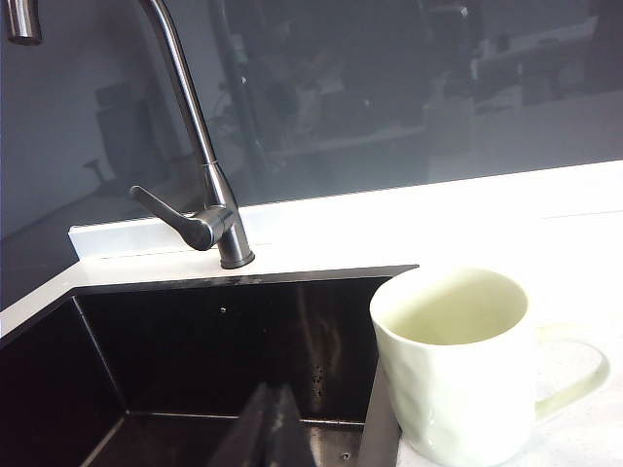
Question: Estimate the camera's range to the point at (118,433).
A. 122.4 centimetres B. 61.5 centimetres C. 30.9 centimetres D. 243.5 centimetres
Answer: B

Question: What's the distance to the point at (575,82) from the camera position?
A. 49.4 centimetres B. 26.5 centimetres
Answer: A

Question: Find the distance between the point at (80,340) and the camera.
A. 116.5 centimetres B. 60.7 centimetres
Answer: B

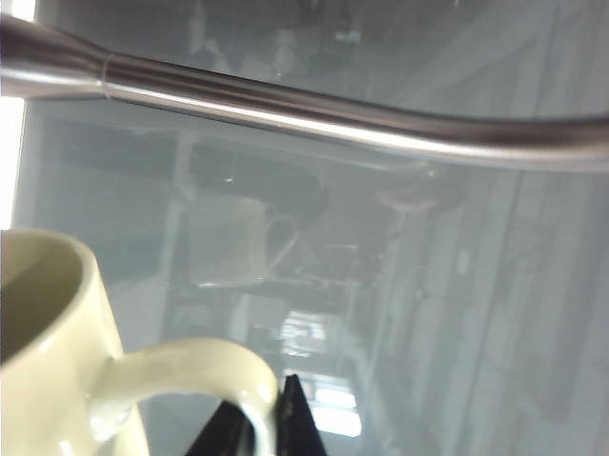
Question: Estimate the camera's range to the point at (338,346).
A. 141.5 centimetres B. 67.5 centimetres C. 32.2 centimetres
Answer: C

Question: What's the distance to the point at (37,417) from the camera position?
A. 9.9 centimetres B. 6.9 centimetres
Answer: B

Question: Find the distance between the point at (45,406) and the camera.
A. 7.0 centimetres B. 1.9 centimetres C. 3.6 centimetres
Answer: A

